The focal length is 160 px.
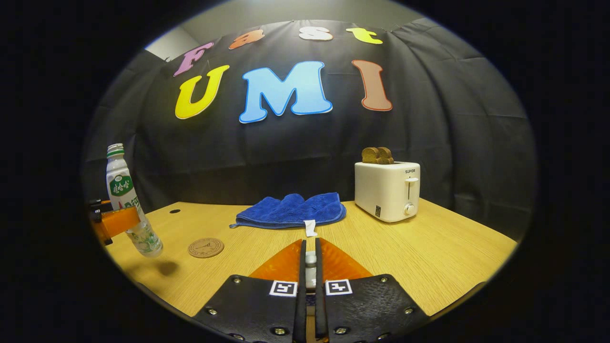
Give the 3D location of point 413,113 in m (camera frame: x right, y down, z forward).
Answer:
(0.533, -0.356, 0.557)

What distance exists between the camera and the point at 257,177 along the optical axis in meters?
0.582

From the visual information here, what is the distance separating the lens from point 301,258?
3.99 inches

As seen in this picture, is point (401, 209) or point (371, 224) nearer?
point (401, 209)

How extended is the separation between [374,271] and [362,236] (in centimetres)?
12.8

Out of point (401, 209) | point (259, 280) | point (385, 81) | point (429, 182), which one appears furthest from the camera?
point (385, 81)

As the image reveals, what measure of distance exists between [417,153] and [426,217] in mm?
406

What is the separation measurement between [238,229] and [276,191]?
0.257 meters

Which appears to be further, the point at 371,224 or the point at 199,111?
the point at 199,111

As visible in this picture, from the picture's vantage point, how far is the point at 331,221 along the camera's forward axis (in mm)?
384

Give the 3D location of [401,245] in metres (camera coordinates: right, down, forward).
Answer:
(0.188, 0.156, 0.227)

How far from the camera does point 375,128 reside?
58.4 centimetres

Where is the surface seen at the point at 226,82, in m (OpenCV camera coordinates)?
(-0.390, -0.516, 0.522)

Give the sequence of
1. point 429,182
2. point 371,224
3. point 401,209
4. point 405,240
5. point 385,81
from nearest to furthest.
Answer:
1. point 405,240
2. point 401,209
3. point 371,224
4. point 429,182
5. point 385,81

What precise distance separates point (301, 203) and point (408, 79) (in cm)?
91.7

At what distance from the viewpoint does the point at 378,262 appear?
19.3cm

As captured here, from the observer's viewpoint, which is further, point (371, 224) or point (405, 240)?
point (371, 224)

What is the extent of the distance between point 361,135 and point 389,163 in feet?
0.767

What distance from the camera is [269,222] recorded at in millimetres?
362

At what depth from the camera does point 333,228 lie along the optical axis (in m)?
0.359

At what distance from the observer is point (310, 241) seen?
297 millimetres

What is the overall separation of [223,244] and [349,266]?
1.012 feet

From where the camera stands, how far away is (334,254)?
108 mm
